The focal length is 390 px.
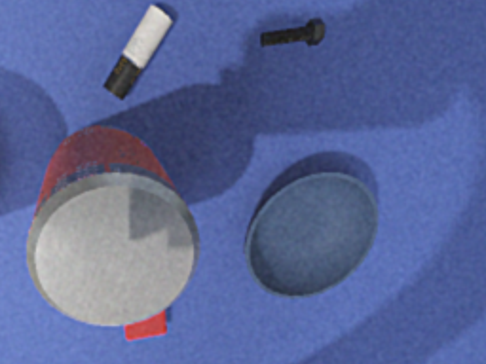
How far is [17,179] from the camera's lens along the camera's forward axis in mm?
226

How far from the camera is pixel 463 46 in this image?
31.6 centimetres

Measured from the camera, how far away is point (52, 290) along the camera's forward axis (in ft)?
0.47

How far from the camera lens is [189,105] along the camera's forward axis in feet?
0.84

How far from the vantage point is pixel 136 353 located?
0.30 meters

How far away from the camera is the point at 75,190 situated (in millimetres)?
139

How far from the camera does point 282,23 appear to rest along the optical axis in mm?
263

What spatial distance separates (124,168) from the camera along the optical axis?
0.15m

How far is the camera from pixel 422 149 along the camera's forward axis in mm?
333
